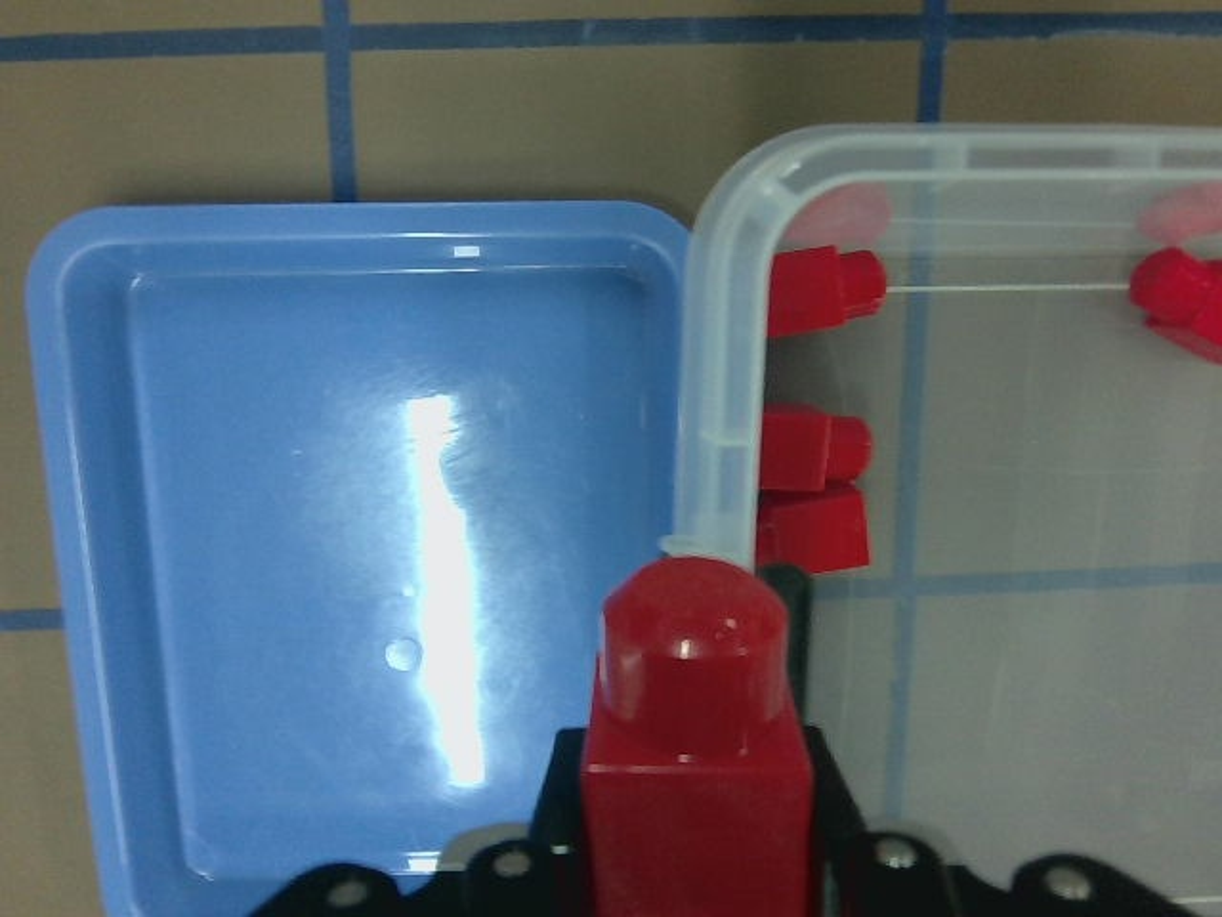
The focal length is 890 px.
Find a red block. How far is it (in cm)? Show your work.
Location: (697, 778)
Edges: (586, 746), (800, 733)
Size in the image = sqrt((800 - 586)**2 + (746 - 733)**2) = 214 px
True size ~ 3.2 cm
Depth = focal length * true size / size in the image = 890 * 3.2 / 214 = 13.3 cm
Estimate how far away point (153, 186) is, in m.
0.358
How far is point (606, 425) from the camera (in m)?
0.385
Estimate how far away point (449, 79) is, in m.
0.355
